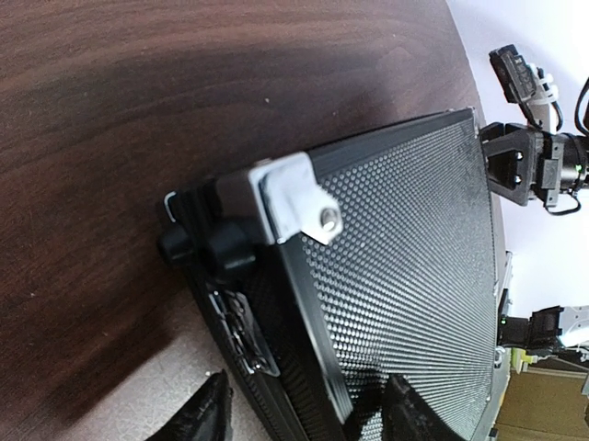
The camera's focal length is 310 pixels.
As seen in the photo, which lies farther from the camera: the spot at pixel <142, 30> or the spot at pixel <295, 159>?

the spot at pixel <142, 30>

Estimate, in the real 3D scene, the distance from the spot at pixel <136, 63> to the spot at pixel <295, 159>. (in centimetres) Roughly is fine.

8 cm

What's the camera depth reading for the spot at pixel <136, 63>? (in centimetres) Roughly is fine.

9 cm

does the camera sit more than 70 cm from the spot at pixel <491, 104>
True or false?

false

